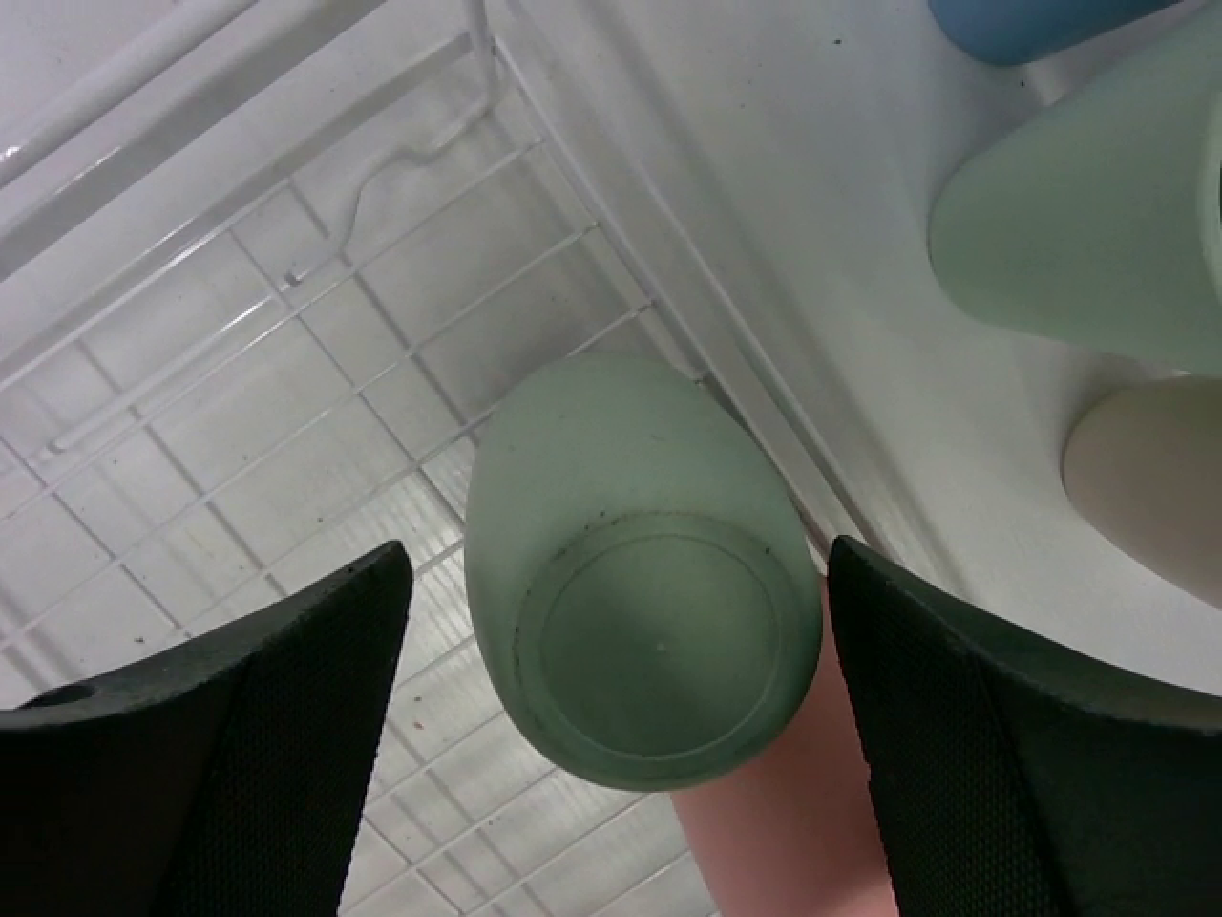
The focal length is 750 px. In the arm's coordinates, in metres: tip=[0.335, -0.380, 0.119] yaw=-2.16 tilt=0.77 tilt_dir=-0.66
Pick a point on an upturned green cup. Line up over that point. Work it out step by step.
Upturned green cup: at (640, 595)
Going straight down, the gripper lands at: (613, 555)
Offset right in the image ≈ 0.002 m
Offset up in the image ≈ 0.002 m
Image right, in the arm's axes = (cos(yaw), sin(yaw)) = (cos(-2.16), sin(-2.16)) = (-0.556, -0.831)
Image up, in the arm's axes = (-sin(yaw), cos(yaw)) = (0.831, -0.556)
Move = offset right × image right + offset up × image up = 0.002 × (-0.556, -0.831) + 0.002 × (0.831, -0.556) = (0.001, -0.003) m
New position = tip + move = (0.335, -0.380) + (0.001, -0.003) = (0.336, -0.383) m
Length of the move = √(0.001² + (-0.003)²) = 0.003 m
Lined up to begin with (within 0.02 m)? 0.003 < 0.02, so yes
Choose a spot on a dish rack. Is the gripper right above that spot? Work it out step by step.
Dish rack: at (289, 285)
Going straight down, the gripper lands at: (613, 555)
Offset right in the image ≈ -0.098 m
Offset up in the image ≈ 0.066 m
Image right, in the arm's axes = (cos(yaw), sin(yaw)) = (cos(-2.16), sin(-2.16)) = (-0.556, -0.831)
Image up, in the arm's axes = (-sin(yaw), cos(yaw)) = (0.831, -0.556)
Move = offset right × image right + offset up × image up = -0.098 × (-0.556, -0.831) + 0.066 × (0.831, -0.556) = (0.109, 0.045) m
New position = tip + move = (0.335, -0.380) + (0.109, 0.045) = (0.444, -0.335) m
Length of the move = √(0.109² + 0.045²) = 0.118 m
Lined up (within 0.02 m)? 0.118 ≥ 0.02, so no
